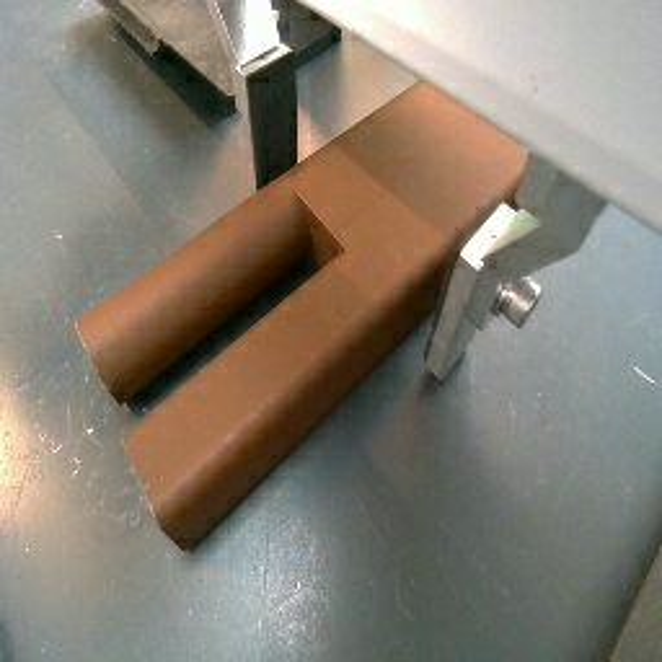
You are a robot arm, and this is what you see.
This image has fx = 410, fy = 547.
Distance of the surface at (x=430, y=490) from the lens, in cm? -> 11.9 centimeters
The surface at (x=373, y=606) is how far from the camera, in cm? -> 10.6 centimeters
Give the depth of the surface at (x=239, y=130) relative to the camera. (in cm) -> 19.4 centimeters
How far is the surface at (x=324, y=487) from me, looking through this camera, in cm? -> 12.0 centimeters
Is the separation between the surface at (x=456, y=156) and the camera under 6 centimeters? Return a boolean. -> False
